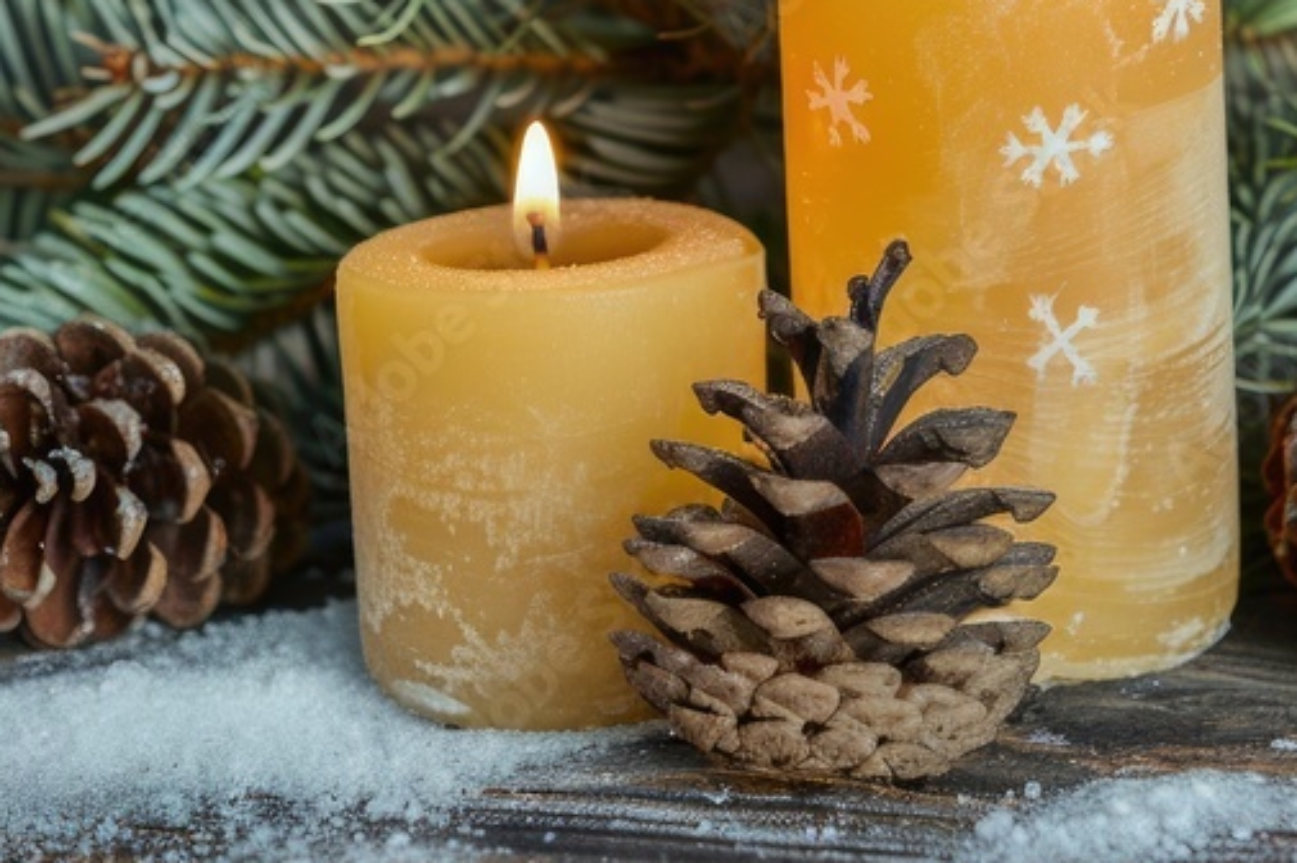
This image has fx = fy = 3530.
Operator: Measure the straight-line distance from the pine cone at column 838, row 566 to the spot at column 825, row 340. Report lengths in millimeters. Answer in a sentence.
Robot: The straight-line distance between the pine cone at column 838, row 566 and the spot at column 825, row 340 is 33 mm.
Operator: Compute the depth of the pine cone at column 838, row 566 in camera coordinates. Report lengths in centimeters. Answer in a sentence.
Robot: From where the picture was taken, the pine cone at column 838, row 566 is about 51.4 cm away.
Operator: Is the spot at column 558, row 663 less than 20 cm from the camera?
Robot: no
